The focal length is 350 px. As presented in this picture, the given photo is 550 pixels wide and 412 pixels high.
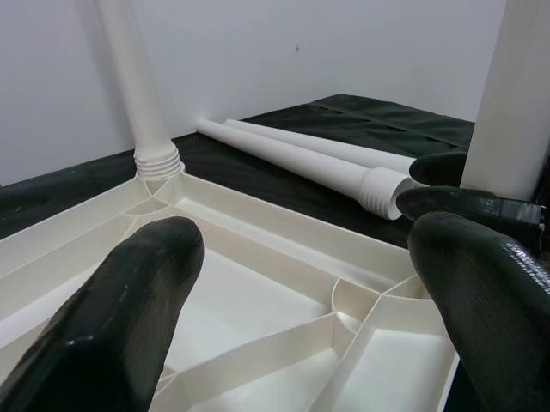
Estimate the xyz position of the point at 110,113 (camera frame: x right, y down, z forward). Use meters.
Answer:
(-0.243, -0.133, 0.504)

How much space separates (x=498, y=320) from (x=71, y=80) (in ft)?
1.770

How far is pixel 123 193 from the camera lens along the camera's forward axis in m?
0.388

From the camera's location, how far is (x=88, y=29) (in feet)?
1.470

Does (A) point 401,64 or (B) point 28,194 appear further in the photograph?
(A) point 401,64

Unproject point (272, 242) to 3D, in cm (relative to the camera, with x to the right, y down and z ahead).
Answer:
(-0.5, 3.4, 32.4)

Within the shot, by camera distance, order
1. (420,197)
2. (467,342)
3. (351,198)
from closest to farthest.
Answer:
(467,342) → (420,197) → (351,198)

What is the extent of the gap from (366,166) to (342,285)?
202 millimetres

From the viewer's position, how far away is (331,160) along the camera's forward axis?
39.0 centimetres

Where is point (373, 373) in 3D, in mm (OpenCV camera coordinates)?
(54, 96, 198)

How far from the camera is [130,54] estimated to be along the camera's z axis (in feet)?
1.229

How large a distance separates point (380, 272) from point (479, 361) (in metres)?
0.200

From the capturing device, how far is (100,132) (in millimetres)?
506

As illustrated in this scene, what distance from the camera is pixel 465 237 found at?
0.255 feet

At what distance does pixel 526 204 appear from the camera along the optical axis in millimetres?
169

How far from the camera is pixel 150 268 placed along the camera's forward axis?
0.226 ft

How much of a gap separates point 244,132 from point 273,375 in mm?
390

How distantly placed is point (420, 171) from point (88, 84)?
44.7 centimetres

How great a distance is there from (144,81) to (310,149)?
8.62 inches

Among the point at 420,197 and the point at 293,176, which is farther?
the point at 293,176

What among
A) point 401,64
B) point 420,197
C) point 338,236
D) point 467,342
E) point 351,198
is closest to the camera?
point 467,342

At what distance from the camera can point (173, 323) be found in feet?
0.271

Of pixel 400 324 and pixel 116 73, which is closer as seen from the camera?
pixel 400 324
